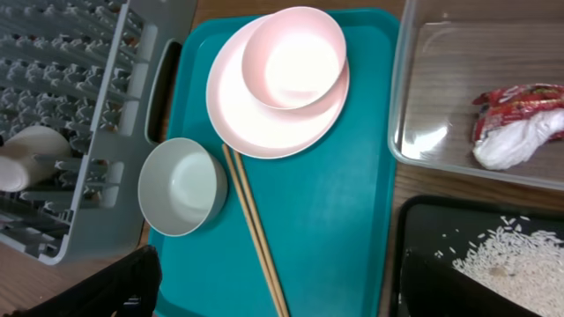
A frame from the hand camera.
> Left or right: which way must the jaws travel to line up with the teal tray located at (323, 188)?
right
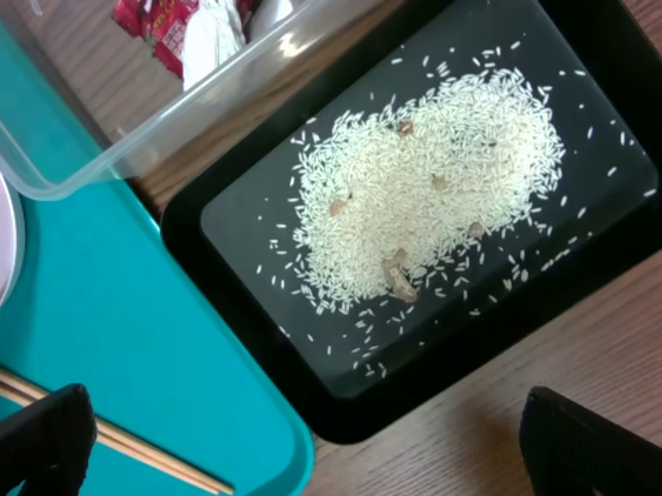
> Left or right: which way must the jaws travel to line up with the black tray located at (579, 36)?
right
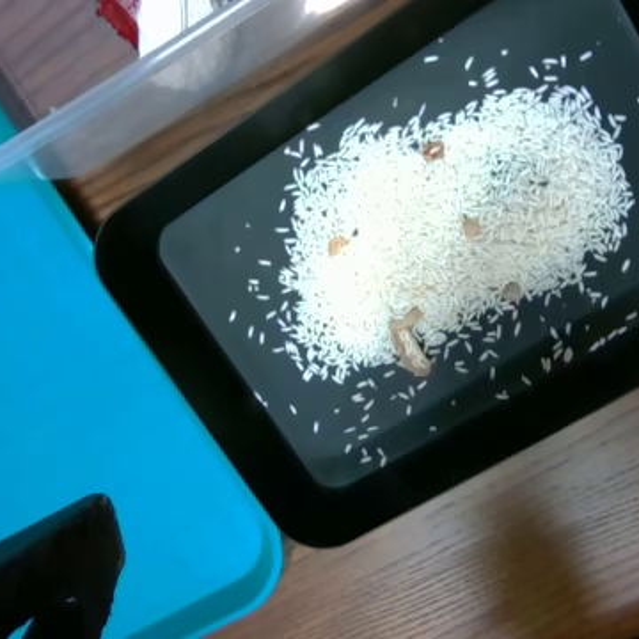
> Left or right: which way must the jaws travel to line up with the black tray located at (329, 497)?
left
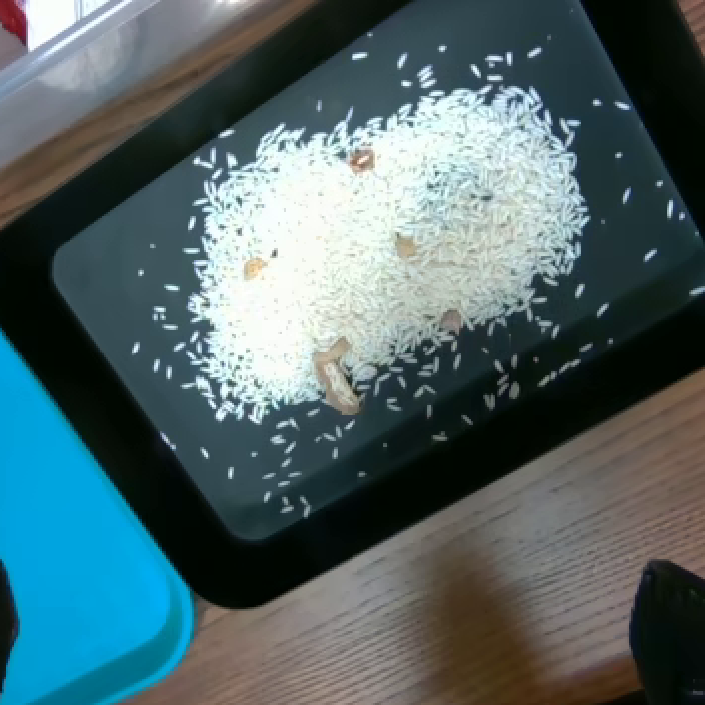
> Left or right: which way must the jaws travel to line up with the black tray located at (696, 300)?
right
